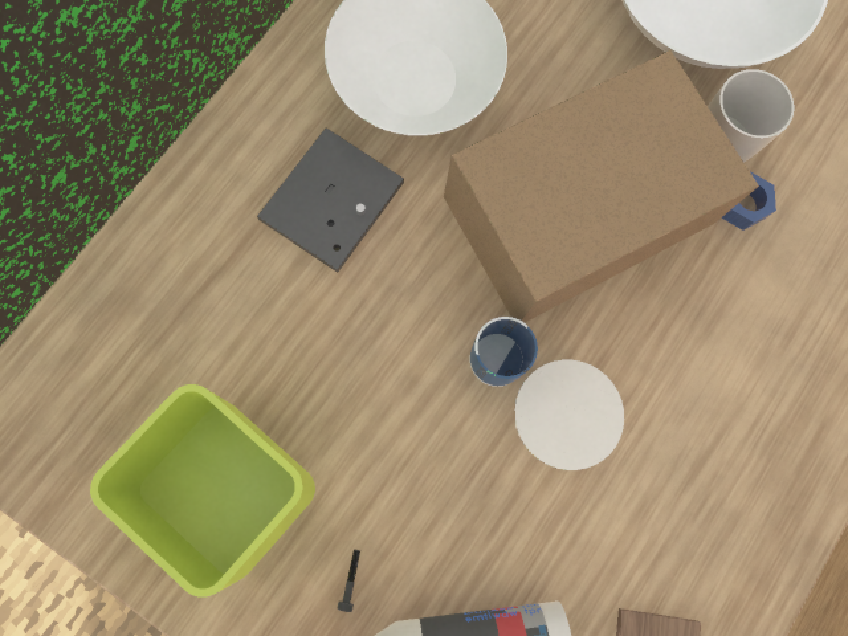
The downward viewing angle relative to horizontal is 77 degrees.
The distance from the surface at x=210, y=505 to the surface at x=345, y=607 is 12.5 cm.
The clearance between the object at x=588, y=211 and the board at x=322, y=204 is 3.5 cm.
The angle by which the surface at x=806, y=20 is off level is 64 degrees.
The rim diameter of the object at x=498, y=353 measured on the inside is 4.2 cm.
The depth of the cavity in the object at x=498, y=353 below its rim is 4.8 cm.
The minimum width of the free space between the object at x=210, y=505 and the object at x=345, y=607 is 4.7 cm.
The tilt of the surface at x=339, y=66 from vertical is 39 degrees.
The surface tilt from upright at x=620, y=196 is 90 degrees.
